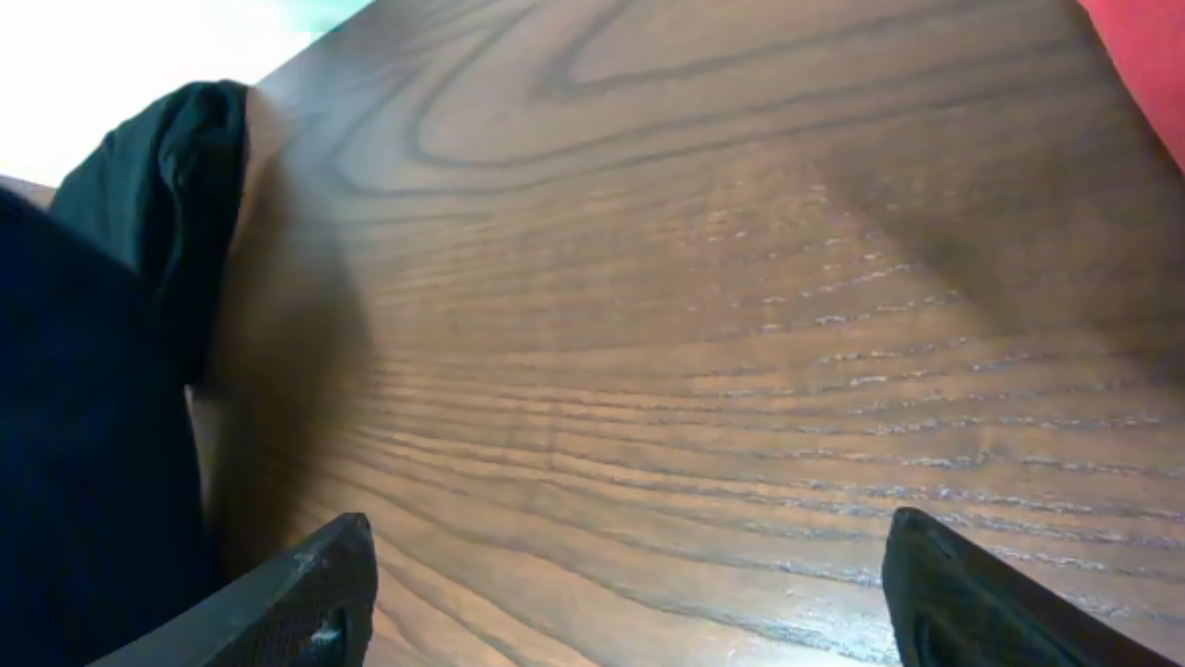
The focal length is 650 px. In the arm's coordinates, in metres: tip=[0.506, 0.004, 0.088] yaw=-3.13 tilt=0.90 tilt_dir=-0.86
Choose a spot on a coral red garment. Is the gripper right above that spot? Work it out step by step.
Coral red garment: at (1179, 17)
Going straight down, the gripper lands at: (864, 524)
Gap right in the image ≈ 0.078 m
Gap up in the image ≈ 0.104 m
Image right, in the arm's axes = (cos(yaw), sin(yaw)) = (cos(-3.13), sin(-3.13)) = (-1.000, -0.012)
Image up, in the arm's axes = (-sin(yaw), cos(yaw)) = (0.012, -1.000)
Move = gap right × image right + gap up × image up = 0.078 × (-1.000, -0.012) + 0.104 × (0.012, -1.000) = (-0.077, -0.105) m
Goal = tip + move = (0.506, 0.004) + (-0.077, -0.105) = (0.429, -0.101) m
Length of the move = √((-0.077)² + (-0.105)²) = 0.130 m
Lined up (within 0.02 m)? 0.130 ≥ 0.02, so no
